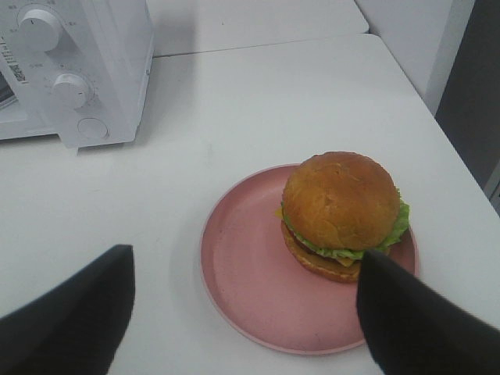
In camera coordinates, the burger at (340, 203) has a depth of 0.316 meters.
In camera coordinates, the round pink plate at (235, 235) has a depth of 0.408 meters.
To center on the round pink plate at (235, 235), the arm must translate left.
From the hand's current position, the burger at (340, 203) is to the right.
